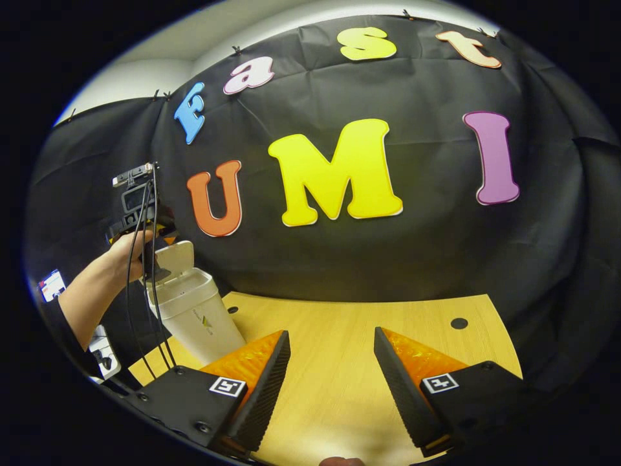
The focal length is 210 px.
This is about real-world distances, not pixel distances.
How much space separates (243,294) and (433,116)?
1.082 meters

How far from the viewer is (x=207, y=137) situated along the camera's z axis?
2.331 ft

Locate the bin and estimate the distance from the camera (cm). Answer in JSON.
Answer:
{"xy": [195, 313], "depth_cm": 44.5}

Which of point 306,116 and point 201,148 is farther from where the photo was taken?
point 201,148

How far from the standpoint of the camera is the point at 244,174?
26.49 inches

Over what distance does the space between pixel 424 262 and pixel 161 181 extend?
1.299m

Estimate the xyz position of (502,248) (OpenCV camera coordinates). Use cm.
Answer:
(58.3, 4.7, 43.0)

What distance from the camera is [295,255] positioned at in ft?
2.257

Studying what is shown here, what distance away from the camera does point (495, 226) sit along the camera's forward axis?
41.9 centimetres

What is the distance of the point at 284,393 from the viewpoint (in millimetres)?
361

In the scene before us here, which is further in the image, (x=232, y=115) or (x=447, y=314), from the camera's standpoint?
(x=232, y=115)

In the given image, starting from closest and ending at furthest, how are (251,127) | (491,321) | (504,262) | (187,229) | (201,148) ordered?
(491,321) < (504,262) < (251,127) < (201,148) < (187,229)

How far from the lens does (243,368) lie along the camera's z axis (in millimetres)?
89

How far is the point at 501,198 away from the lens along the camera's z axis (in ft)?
1.250

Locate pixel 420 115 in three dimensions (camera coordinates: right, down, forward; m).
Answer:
(0.287, -0.369, 0.419)

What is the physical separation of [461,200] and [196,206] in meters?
0.971

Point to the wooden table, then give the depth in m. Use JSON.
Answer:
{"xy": [357, 362], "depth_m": 0.438}

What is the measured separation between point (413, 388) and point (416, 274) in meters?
0.597

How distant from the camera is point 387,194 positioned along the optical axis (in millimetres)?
515
